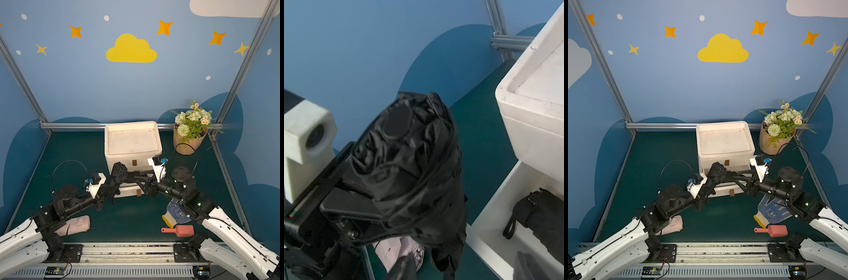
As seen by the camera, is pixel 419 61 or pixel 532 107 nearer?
pixel 532 107

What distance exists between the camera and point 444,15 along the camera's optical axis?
729mm

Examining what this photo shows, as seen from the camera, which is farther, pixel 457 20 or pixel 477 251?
pixel 457 20

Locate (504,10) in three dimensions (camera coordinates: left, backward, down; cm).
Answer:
(-28.4, -75.4, -42.0)

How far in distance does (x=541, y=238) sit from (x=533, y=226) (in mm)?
16

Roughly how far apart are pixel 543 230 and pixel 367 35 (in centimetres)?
63.8

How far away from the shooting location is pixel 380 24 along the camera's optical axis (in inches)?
26.55

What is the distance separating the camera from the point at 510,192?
0.296m

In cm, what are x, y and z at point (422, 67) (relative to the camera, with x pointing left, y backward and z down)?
(-0.2, -75.4, -22.2)

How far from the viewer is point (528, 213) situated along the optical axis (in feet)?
0.892

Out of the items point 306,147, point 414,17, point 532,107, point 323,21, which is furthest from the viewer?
point 414,17

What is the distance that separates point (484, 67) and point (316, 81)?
1.840 ft

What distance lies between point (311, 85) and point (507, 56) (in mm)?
663

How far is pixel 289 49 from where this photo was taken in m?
0.628

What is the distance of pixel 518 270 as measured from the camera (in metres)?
0.085

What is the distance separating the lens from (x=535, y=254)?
0.914 feet

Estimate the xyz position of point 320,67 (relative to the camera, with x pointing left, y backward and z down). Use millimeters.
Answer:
(269, -662, -182)

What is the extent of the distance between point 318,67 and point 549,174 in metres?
0.630

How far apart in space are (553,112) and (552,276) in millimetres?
198

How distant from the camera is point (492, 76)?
32.60 inches

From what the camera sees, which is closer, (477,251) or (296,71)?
(477,251)

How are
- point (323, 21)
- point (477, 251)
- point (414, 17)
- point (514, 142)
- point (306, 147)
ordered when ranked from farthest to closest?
1. point (414, 17)
2. point (323, 21)
3. point (514, 142)
4. point (477, 251)
5. point (306, 147)

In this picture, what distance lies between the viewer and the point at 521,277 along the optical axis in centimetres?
8.0
